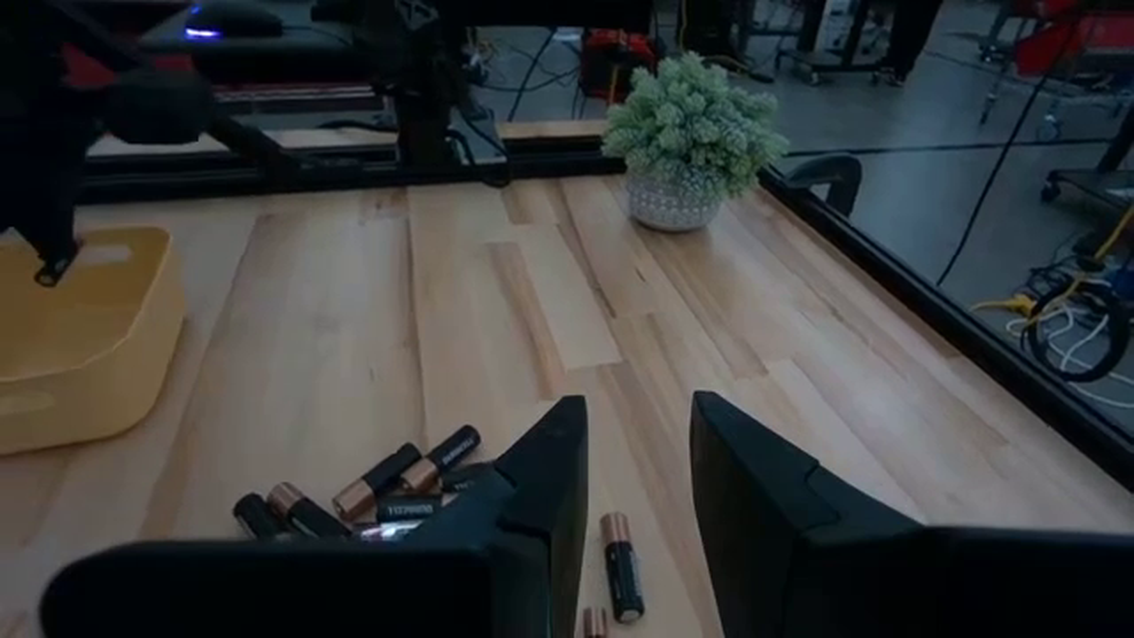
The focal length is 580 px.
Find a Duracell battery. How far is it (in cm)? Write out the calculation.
Position in the image: (357, 498)
Endpoints: (337, 513), (419, 451)
Span in pixels = sqrt((419 - 337)**2 + (513 - 451)**2) = 103 px
True span ~ 5.0 cm
Depth = focal length * true span / span in pixels = 580 * 5.0 / 103 = 28.2 cm
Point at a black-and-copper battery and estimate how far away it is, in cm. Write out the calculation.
Position in the image: (419, 477)
Endpoints: (404, 490), (477, 431)
Span in pixels = sqrt((477 - 404)**2 + (490 - 431)**2) = 94 px
True span ~ 4.9 cm
Depth = focal length * true span / span in pixels = 580 * 4.9 / 94 = 30.2 cm
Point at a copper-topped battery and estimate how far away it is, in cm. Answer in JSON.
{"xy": [592, 614], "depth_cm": 25.1}
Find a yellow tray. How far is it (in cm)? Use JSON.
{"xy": [93, 328], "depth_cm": 38.5}
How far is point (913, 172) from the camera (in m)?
2.929
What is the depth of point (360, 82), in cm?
84.6
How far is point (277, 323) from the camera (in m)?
0.407
